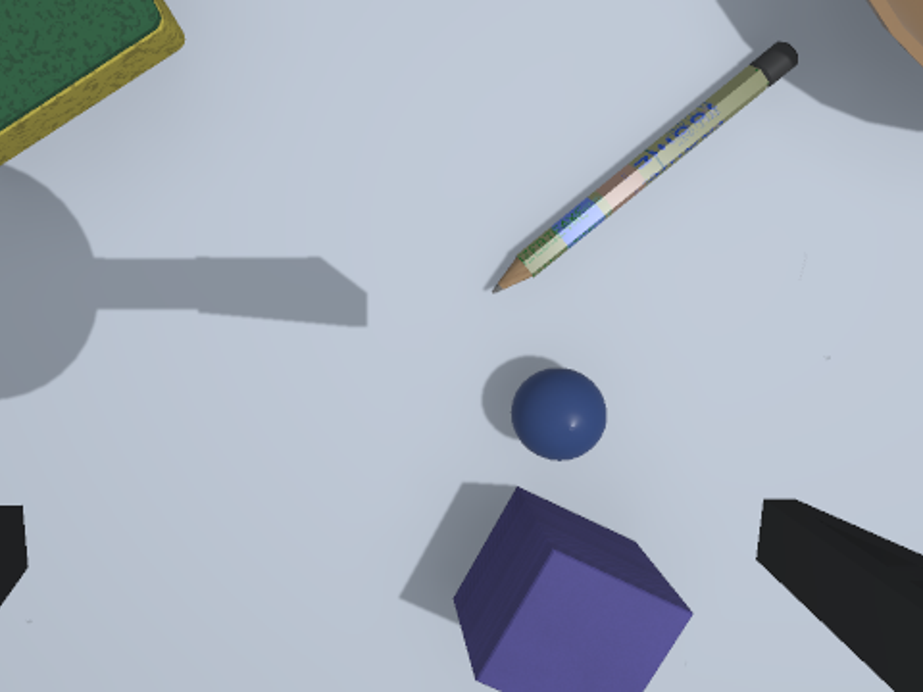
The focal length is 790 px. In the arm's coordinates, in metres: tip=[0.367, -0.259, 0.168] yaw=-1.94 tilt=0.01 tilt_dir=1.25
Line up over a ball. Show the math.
Ball: at (558, 414)
Where the gripper would land: (364, 338)
Error right in the image ≈ 0.055 m
Error up in the image ≈ -0.016 m
Image right, in the arm's axes = (cos(yaw), sin(yaw)) = (cos(-1.94), sin(-1.94)) = (-0.361, -0.933)
Image up, in the arm's axes = (-sin(yaw), cos(yaw)) = (0.933, -0.361)
Move = error right × image right + error up × image up = 0.055 × (-0.361, -0.933) + (-0.016) × (0.933, -0.361) = (-0.035, -0.046) m
Goal = tip + move = (0.367, -0.259) + (-0.035, -0.046) = (0.332, -0.305) m
Length of the move = √((-0.035)² + (-0.046)²) = 0.058 m
Lined up to begin with (within 0.02 m)? 0.058 ≥ 0.02, so no
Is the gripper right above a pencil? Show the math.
Pencil: at (650, 164)
Where the gripper would land: (364, 338)
Error right in the image ≈ 0.081 m
Error up in the image ≈ 0.053 m
Image right, in the arm's axes = (cos(yaw), sin(yaw)) = (cos(-1.94), sin(-1.94)) = (-0.361, -0.933)
Image up, in the arm's axes = (-sin(yaw), cos(yaw)) = (0.933, -0.361)
Move = error right × image right + error up × image up = 0.081 × (-0.361, -0.933) + 0.053 × (0.933, -0.361) = (0.020, -0.095) m
Goal = tip + move = (0.367, -0.259) + (0.020, -0.095) = (0.387, -0.354) m
Length of the move = √(0.020² + (-0.095)²) = 0.097 m
Lined up (within 0.02 m)? 0.097 ≥ 0.02, so no
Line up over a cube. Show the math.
Cube: at (564, 604)
Where the gripper would land: (364, 338)
Error right in the image ≈ 0.054 m
Error up in the image ≈ -0.065 m
Image right, in the arm's axes = (cos(yaw), sin(yaw)) = (cos(-1.94), sin(-1.94)) = (-0.361, -0.933)
Image up, in the arm's axes = (-sin(yaw), cos(yaw)) = (0.933, -0.361)
Move = error right × image right + error up × image up = 0.054 × (-0.361, -0.933) + (-0.065) × (0.933, -0.361) = (-0.080, -0.027) m
Goal = tip + move = (0.367, -0.259) + (-0.080, -0.027) = (0.287, -0.286) m
Length of the move = √((-0.080)² + (-0.027)²) = 0.084 m
Lined up to begin with (within 0.02 m)? 0.084 ≥ 0.02, so no
